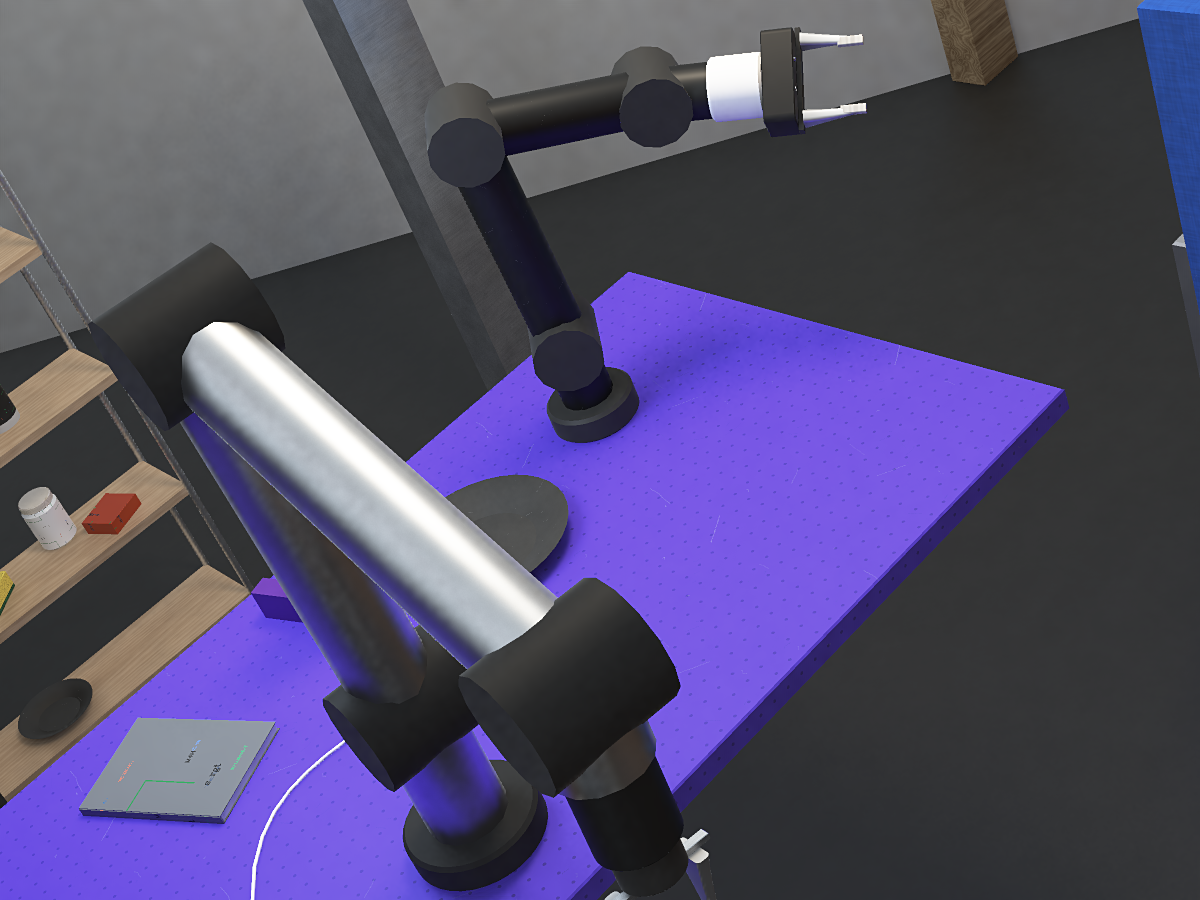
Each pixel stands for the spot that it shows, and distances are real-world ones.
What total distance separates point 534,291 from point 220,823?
26.88 inches

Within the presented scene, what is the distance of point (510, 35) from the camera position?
14.754 feet

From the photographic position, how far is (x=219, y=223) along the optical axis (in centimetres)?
482.7

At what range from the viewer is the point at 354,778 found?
6.714 feet

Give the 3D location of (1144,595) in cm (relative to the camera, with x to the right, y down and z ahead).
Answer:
(83.9, 22.4, 305.4)

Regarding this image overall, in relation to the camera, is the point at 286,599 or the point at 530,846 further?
the point at 286,599

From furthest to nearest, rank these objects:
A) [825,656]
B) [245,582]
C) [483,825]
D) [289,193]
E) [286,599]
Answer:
[289,193] → [245,582] → [286,599] → [825,656] → [483,825]

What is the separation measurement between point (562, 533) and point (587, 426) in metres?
0.186

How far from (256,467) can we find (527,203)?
788 millimetres

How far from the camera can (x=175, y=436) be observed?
445.0 cm

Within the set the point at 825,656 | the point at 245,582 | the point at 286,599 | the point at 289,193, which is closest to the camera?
the point at 825,656

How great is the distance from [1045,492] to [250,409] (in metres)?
2.072

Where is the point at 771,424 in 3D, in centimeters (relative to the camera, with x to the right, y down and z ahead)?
(19.6, -2.9, 227.1)

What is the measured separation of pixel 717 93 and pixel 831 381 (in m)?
0.359

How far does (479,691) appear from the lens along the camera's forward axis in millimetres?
1355

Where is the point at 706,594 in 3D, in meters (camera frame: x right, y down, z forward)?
(0.112, 0.152, 2.080)

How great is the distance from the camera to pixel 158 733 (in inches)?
86.55

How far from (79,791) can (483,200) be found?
2.590ft

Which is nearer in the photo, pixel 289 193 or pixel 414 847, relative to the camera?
pixel 414 847

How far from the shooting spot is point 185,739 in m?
2.174

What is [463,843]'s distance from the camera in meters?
1.867

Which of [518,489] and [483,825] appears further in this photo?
[518,489]

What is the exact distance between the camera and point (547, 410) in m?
2.391
